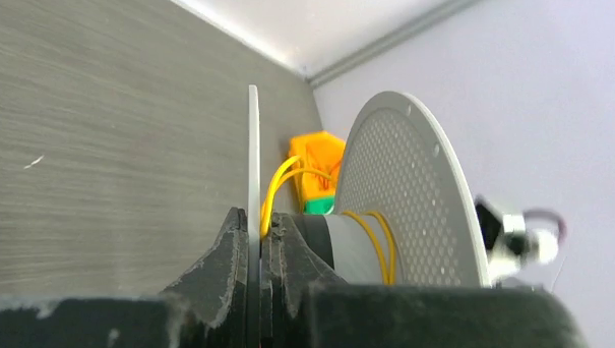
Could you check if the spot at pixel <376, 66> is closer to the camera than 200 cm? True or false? true
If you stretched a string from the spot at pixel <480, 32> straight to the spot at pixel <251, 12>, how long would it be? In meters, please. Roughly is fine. 0.47
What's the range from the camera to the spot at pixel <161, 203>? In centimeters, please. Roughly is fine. 51
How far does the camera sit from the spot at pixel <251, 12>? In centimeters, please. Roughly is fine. 81
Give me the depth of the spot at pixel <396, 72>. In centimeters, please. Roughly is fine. 100
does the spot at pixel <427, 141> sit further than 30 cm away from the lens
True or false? false
